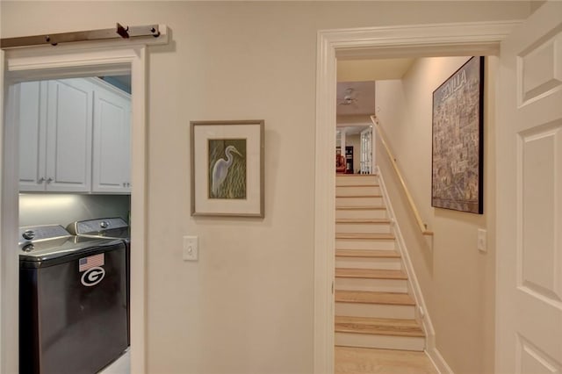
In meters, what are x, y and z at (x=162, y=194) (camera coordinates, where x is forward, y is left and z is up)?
(1.39, 0.60, -0.04)

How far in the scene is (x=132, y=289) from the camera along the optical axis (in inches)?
54.4

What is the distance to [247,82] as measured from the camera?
1355mm

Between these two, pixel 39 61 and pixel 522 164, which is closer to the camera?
pixel 522 164

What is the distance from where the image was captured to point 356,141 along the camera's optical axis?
368 inches

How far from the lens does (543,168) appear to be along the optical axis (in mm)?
997

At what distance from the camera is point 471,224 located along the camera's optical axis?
68.6 inches

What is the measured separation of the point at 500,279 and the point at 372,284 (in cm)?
177

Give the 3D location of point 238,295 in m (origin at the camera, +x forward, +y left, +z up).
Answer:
(1.36, 0.21, -0.53)

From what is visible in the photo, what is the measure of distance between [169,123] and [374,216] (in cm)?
321

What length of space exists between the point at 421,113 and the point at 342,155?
5222mm

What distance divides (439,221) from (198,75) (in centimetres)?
207

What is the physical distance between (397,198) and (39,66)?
140 inches

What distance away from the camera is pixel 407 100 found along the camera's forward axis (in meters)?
3.07

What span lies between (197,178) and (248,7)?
2.90 ft

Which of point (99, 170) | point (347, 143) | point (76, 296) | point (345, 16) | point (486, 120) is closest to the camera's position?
point (345, 16)

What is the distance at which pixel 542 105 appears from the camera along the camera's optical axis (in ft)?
3.28

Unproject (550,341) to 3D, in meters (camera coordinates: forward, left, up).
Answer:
(0.95, -0.93, -0.53)

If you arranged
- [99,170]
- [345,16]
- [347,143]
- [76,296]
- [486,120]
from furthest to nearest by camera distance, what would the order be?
[347,143] → [99,170] → [76,296] → [486,120] → [345,16]

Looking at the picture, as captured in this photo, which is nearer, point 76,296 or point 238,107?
point 238,107

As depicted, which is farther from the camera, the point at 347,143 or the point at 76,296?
the point at 347,143

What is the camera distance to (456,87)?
1.93 m

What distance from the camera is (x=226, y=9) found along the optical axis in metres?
1.37
